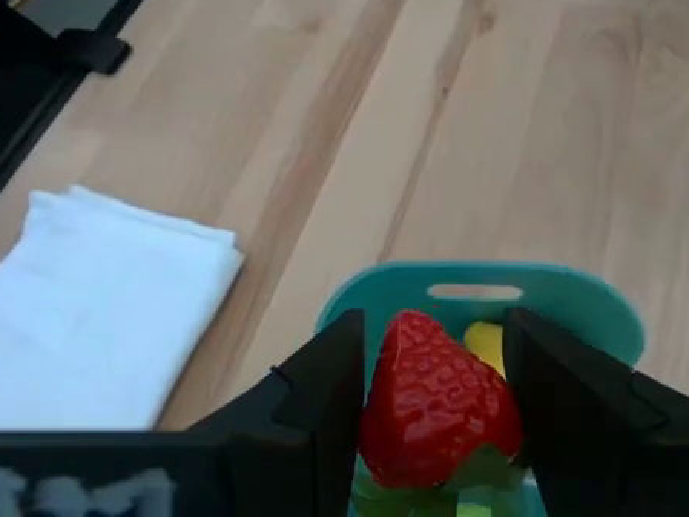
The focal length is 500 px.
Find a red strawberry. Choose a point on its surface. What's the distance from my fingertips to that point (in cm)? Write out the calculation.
Where the fingertips would meet: pixel (434, 328), depth ≈ 10.9 cm
Red strawberry: pixel (439, 410), depth ≈ 8.4 cm
Ahead = object depth − fingertip depth = 8.4 − 10.9 = -2.5 cm
Right of the fingertips ≈ -0.2 cm
Down from the fingertips ≈ 1.0 cm
Total distance = √(ahead² + right² + down²) = √((-2.5)² + (-0.2)² + 1.0²) = 2.7 cm
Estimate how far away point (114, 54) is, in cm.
31.3
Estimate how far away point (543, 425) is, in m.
0.083
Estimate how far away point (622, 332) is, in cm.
15.8
